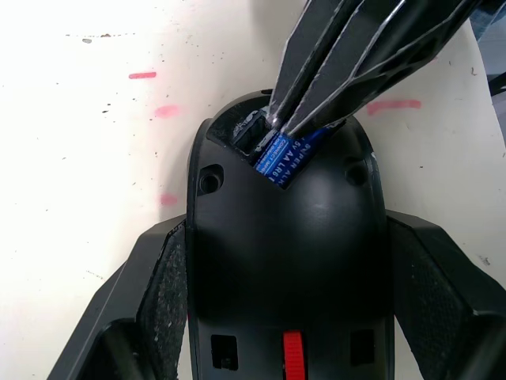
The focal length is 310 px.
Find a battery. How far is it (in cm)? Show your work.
Location: (291, 157)
Edges: (277, 136), (306, 160)
Size in pixels = sqrt((306 - 277)^2 + (160 - 136)^2) = 38 px
True size: about 1.0 cm
Distance = focal length * true size / size in pixels = 310 * 1.0 / 38 = 8.2 cm
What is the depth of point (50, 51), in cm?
12.7
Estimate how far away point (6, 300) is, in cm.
10.5
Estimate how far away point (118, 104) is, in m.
0.120
